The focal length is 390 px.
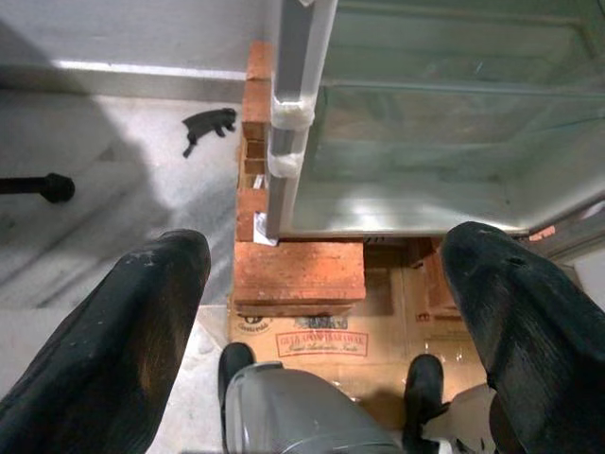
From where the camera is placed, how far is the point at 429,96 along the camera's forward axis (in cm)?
41.3

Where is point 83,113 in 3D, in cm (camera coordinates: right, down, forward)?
(-49.1, -25.7, 85.7)

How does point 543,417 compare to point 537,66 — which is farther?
point 537,66

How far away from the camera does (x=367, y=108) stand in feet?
1.42

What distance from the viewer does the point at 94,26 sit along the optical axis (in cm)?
73.1

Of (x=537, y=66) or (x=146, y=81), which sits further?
(x=146, y=81)

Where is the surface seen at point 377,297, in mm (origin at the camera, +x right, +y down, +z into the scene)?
(153, 141, 785)

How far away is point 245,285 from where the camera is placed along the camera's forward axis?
583 millimetres

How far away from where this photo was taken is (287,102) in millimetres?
289

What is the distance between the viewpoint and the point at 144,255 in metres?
0.07

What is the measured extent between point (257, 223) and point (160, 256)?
533 millimetres

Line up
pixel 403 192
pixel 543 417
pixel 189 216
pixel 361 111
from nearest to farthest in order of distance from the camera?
pixel 543 417
pixel 361 111
pixel 403 192
pixel 189 216

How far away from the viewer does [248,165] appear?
814 millimetres

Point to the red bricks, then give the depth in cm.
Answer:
(299, 273), 59.8 cm

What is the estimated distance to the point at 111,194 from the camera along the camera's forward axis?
79.9 cm

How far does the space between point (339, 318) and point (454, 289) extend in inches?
26.97

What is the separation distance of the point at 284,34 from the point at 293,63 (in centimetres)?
2.5

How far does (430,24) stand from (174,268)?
0.51m
